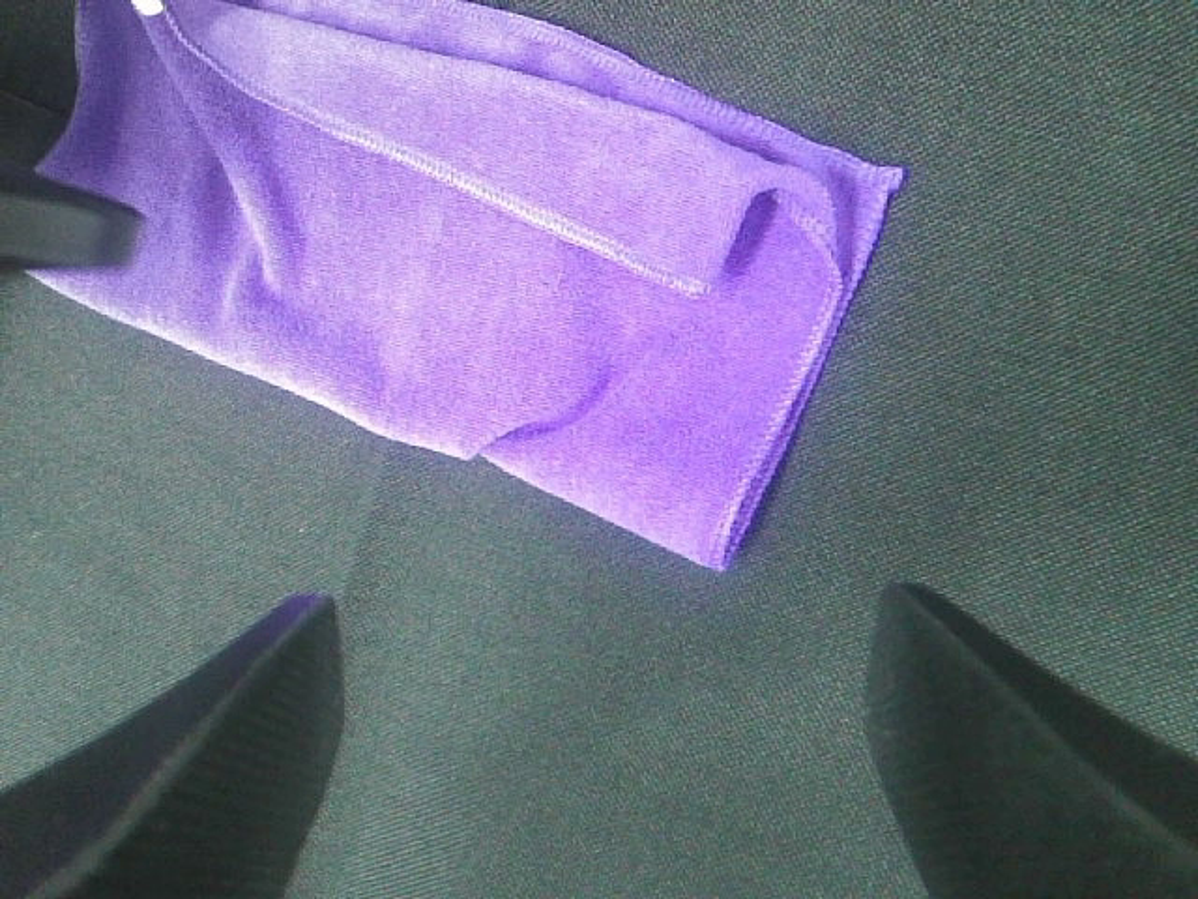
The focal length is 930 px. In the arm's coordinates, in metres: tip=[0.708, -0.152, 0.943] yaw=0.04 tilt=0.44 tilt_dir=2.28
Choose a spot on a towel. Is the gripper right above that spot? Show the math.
Towel: at (504, 280)
Going straight down, the gripper lands at: (765, 532)
Offset right in the image: about -0.086 m
Offset up in the image: about 0.080 m
Image right, in the arm's axes = (cos(yaw), sin(yaw)) = (cos(0.04), sin(0.04)) = (0.999, 0.040)
Image up, in the arm's axes = (-sin(yaw), cos(yaw)) = (-0.040, 0.999)
Move = offset right * image right + offset up * image up = -0.086 * (0.999, 0.040) + 0.080 * (-0.040, 0.999) = (-0.089, 0.076) m
Target = tip + move = (0.708, -0.152) + (-0.089, 0.076) = (0.619, -0.076) m
Length of the move = sqrt((-0.089)^2 + 0.076^2) = 0.117 m
Lined up (within 0.02 m)? 0.117 >= 0.02, so no
